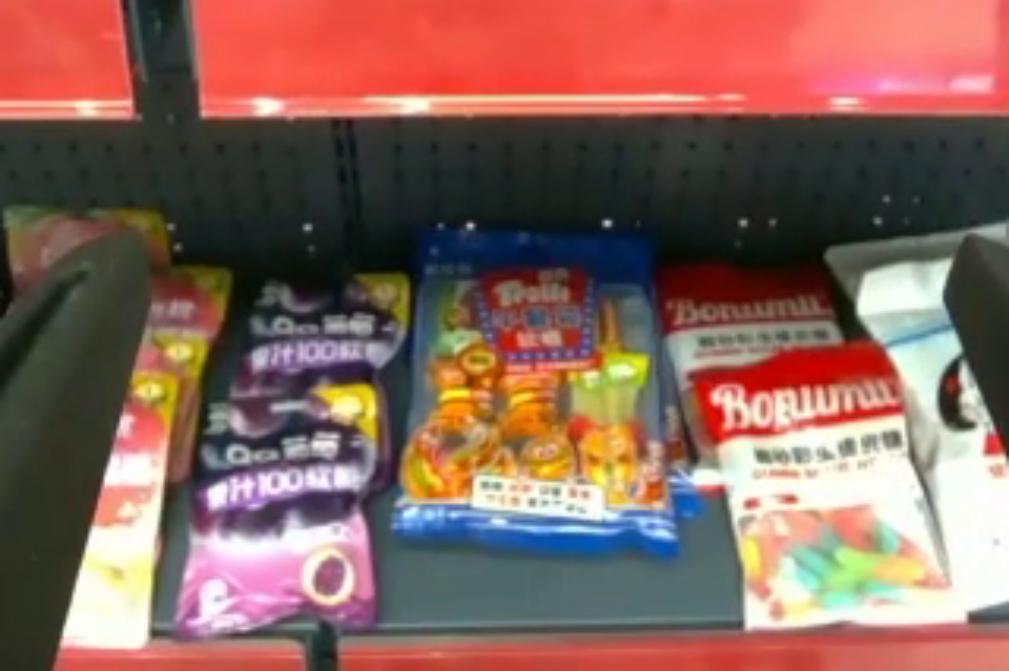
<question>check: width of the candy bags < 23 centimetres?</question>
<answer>yes</answer>
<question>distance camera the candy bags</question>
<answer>Approximately 63.0 centimetres.</answer>
